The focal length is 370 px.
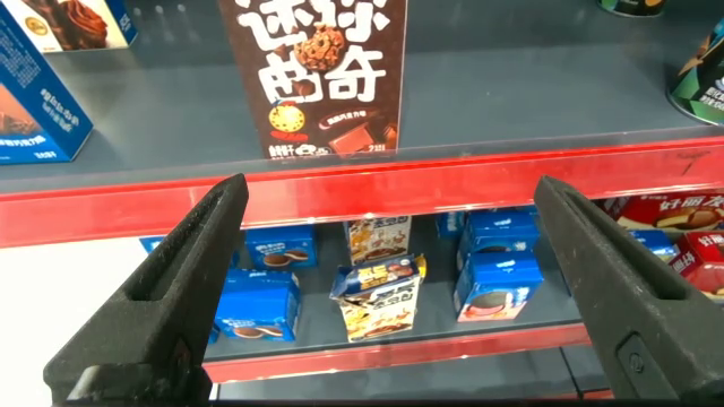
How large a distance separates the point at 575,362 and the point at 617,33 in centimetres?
84.6

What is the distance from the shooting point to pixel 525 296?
542 mm

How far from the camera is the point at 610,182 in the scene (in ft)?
0.91

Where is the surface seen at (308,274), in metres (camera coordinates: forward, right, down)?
(0.658, -0.094, 0.117)

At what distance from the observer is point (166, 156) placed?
26.0cm

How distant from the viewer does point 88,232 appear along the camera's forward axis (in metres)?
0.26

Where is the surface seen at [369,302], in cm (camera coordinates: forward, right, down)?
(49.8, 1.1, 12.7)

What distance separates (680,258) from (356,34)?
25.33 inches

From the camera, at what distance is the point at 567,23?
14.42 inches

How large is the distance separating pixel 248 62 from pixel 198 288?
0.15 m

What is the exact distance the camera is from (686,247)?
0.56 m

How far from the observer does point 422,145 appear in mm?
262

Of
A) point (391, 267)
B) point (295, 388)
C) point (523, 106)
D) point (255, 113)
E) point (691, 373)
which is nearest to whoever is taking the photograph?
point (691, 373)

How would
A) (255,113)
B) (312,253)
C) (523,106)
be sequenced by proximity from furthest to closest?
(312,253)
(523,106)
(255,113)

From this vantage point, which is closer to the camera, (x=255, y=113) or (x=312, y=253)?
(x=255, y=113)

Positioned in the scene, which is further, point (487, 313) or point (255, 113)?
point (487, 313)

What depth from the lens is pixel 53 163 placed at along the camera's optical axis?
0.26 meters

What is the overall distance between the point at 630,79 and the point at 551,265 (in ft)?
1.44

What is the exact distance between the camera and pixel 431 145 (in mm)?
262

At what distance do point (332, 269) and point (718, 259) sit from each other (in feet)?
1.94

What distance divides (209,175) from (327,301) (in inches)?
16.54

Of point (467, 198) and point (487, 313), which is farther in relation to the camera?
point (487, 313)

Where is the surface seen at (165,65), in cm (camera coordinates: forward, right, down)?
(33.3, -17.7, -13.1)
